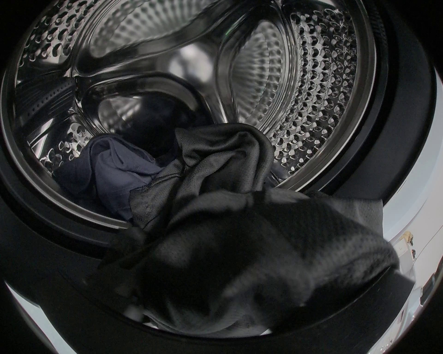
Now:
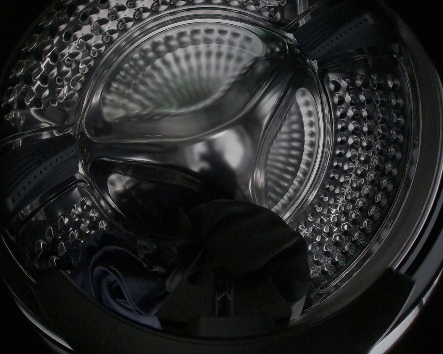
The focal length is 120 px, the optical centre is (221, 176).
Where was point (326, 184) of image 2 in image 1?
[293, 101]
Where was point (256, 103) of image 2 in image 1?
[216, 26]
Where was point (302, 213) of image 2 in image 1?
[272, 127]
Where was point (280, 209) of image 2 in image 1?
[251, 121]
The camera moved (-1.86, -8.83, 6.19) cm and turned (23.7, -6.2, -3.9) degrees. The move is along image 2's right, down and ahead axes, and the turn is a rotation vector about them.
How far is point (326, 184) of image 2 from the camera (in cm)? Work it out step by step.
Match in image 1: (293, 101)
Lens distortion: too large to triangulate
Estimated depth ≈ 22.0 cm
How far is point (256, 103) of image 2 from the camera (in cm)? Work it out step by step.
Match in image 1: (216, 26)
Lens distortion: too large to triangulate
Estimated depth ≈ 14.8 cm
